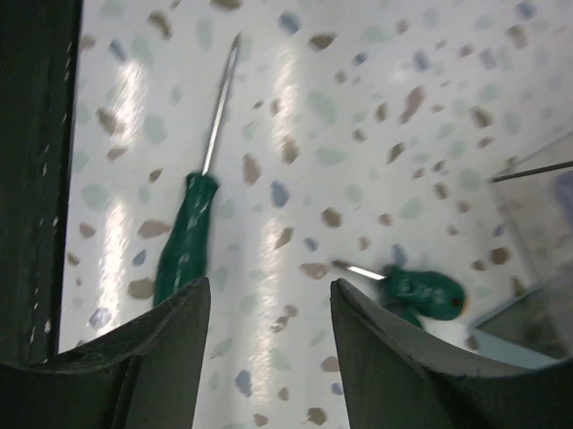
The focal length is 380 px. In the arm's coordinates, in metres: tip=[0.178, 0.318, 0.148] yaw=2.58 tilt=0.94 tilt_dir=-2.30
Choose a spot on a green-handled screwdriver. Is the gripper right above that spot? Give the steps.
Green-handled screwdriver: at (183, 257)
Going straight down, the gripper lands at: (232, 273)
Offset right in the picture ≈ -0.033 m
Offset up in the picture ≈ 0.011 m
Picture right, in the arm's axes = (cos(yaw), sin(yaw)) = (cos(2.58), sin(2.58)) = (-0.846, 0.533)
Picture up, in the arm's axes = (-sin(yaw), cos(yaw)) = (-0.533, -0.846)
Move = offset right × picture right + offset up × picture up = -0.033 × (-0.846, 0.533) + 0.011 × (-0.533, -0.846) = (0.022, -0.027) m
Target = tip + move = (0.178, 0.318) + (0.022, -0.027) = (0.200, 0.291) m
Length of the move = √(0.022² + (-0.027)²) = 0.035 m
Lined up (within 0.02 m)? 0.035 ≥ 0.02, so no
